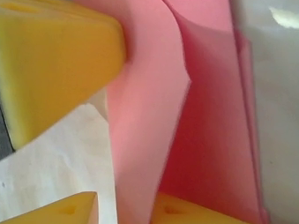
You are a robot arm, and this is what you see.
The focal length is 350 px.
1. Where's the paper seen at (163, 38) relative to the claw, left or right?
Right.
